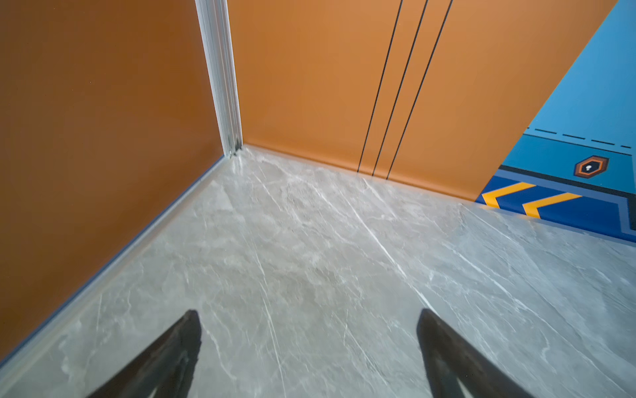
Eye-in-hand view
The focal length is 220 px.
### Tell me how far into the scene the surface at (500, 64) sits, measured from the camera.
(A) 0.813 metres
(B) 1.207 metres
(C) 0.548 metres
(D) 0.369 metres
D

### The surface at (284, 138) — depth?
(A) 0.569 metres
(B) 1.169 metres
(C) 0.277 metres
A

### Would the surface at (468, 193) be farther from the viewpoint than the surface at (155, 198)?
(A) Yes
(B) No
A

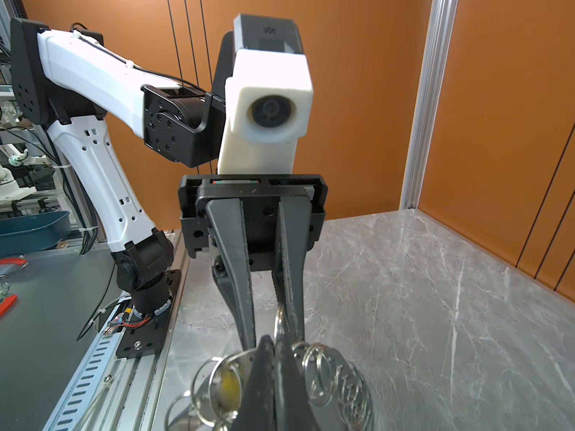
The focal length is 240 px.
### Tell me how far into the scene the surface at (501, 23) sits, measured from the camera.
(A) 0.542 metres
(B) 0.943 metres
A

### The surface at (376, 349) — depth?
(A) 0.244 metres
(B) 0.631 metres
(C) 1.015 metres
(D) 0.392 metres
D

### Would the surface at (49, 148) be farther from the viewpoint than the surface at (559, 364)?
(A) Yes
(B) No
A

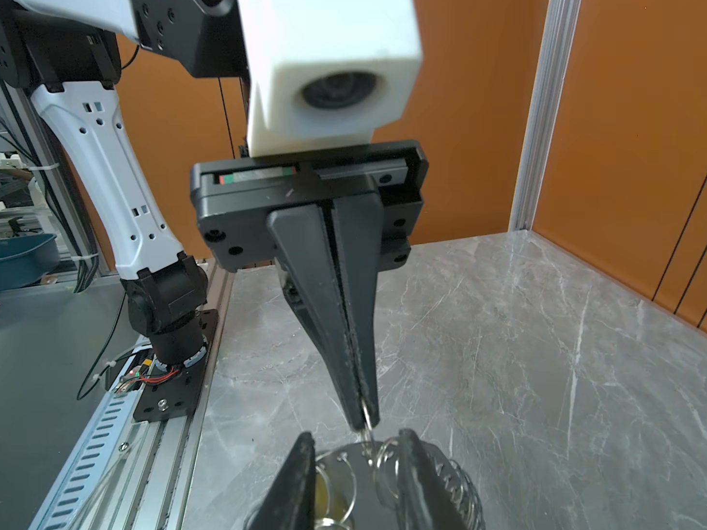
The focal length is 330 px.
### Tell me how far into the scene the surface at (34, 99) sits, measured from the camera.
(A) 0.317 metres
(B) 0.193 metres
A

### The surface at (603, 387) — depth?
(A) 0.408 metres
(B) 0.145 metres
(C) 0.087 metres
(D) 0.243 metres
A

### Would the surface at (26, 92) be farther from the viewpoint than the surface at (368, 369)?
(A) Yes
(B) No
A

